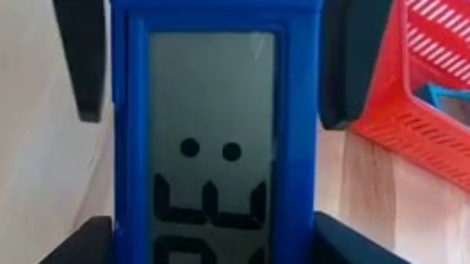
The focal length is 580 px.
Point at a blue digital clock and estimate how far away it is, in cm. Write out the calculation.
Location: (212, 38)
Endpoints: (116, 166), (314, 166)
Size in pixels = 314 - 116 = 198 px
Real size ≈ 3.3 cm
Distance from the camera = focal length × real size / size in pixels = 580 × 3.3 / 198 = 9.7 cm
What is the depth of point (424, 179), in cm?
37.4
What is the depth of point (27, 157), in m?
0.250
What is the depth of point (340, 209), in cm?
32.8
